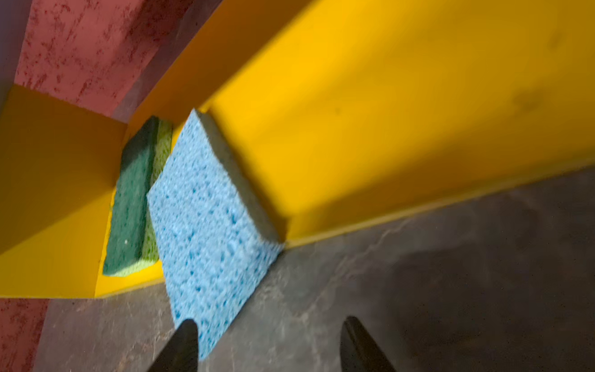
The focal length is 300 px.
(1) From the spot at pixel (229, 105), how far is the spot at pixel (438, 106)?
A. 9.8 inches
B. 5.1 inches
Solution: B.
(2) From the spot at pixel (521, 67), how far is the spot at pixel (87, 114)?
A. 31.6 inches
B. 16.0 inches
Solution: B.
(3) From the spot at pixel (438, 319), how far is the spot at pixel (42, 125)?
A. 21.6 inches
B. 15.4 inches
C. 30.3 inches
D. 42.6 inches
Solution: B.
